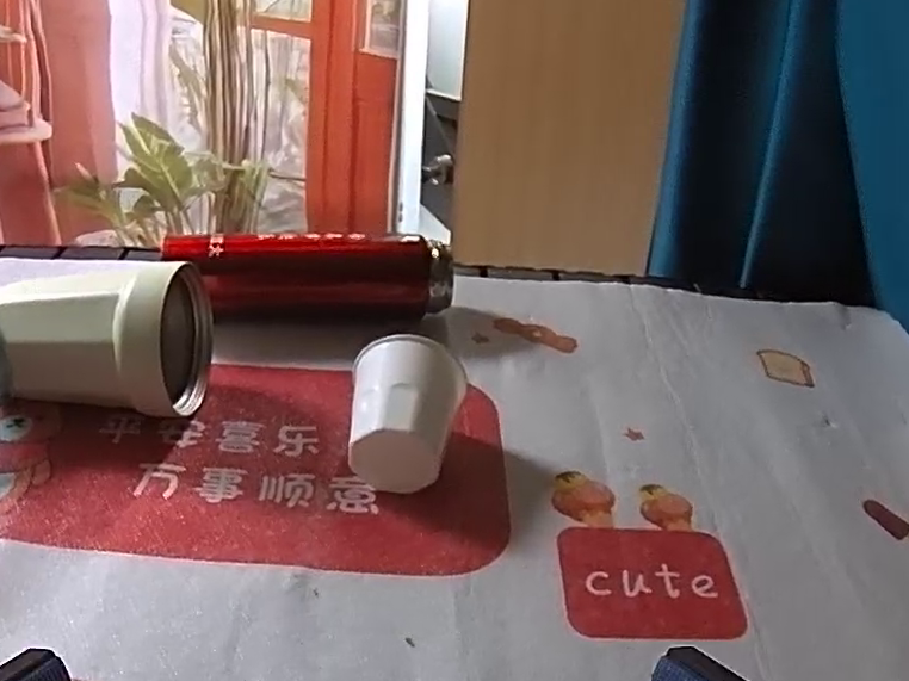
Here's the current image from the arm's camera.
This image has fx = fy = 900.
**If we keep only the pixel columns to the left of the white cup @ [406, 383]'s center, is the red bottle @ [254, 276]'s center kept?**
yes

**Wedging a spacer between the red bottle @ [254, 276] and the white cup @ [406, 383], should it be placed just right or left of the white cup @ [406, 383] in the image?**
left

